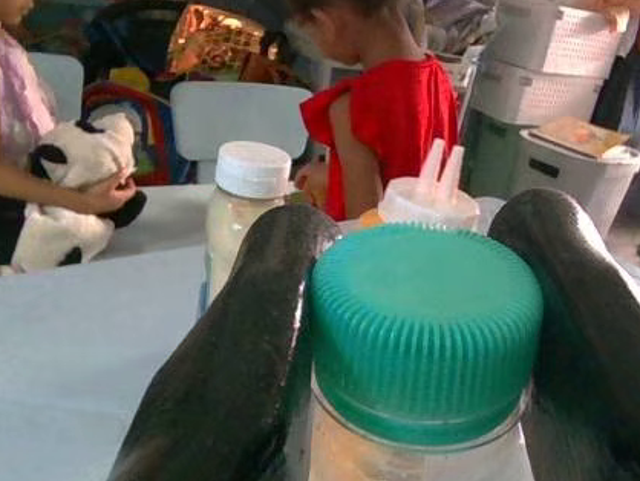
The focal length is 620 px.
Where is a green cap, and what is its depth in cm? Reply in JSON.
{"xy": [426, 314], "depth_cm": 7.3}
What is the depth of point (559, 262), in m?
0.08
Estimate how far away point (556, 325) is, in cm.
7.4
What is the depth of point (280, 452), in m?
0.06
